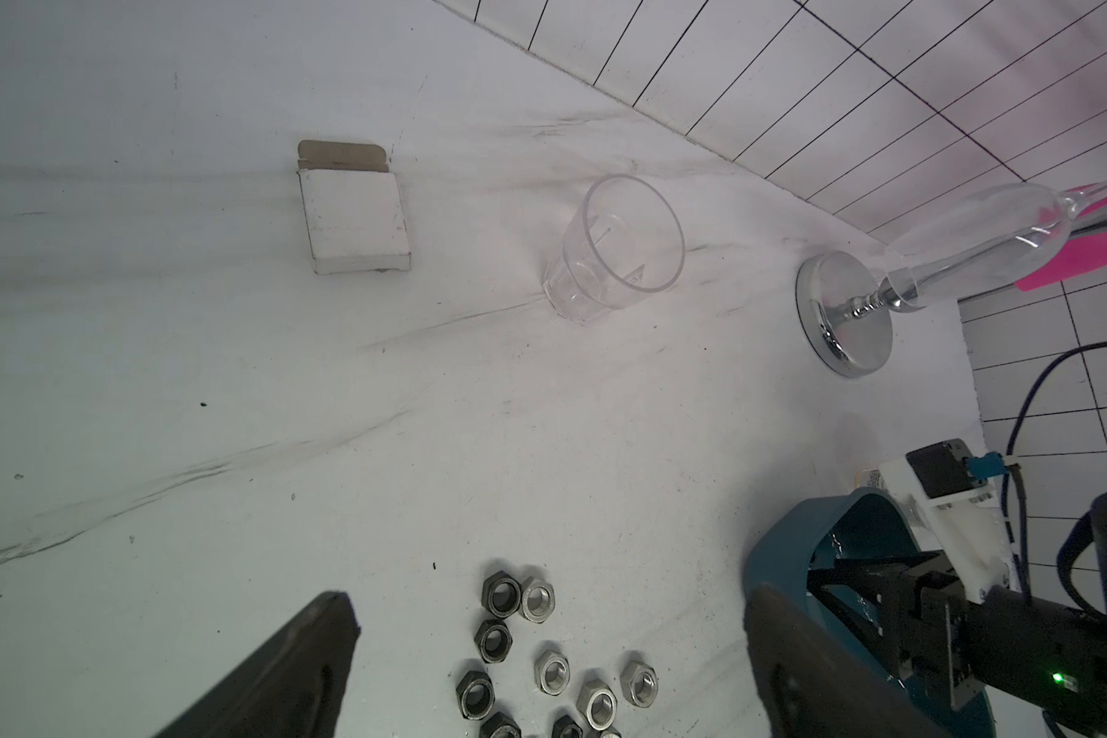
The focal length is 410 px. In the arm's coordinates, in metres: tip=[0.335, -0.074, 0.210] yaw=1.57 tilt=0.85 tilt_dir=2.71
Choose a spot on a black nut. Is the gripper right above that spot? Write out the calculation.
Black nut: pixel (494, 639)
Going straight down, the gripper lands at: (401, 538)
Error right in the picture ≈ 0.063 m
Error up in the picture ≈ -0.061 m
Picture right, in the arm's axes = (cos(yaw), sin(yaw)) = (cos(1.57), sin(1.57)) = (0.001, 1.000)
Picture up, in the arm's axes = (-sin(yaw), cos(yaw)) = (-1.000, 0.001)
Move = error right × picture right + error up × picture up = 0.063 × (0.001, 1.000) + (-0.061) × (-1.000, 0.001) = (0.061, 0.063) m
New position = tip + move = (0.335, -0.074) + (0.061, 0.063) = (0.396, -0.011) m
Distance to move = √(0.061² + 0.063²) = 0.088 m
Lined up (within 0.02 m)? 0.088 ≥ 0.02, so no
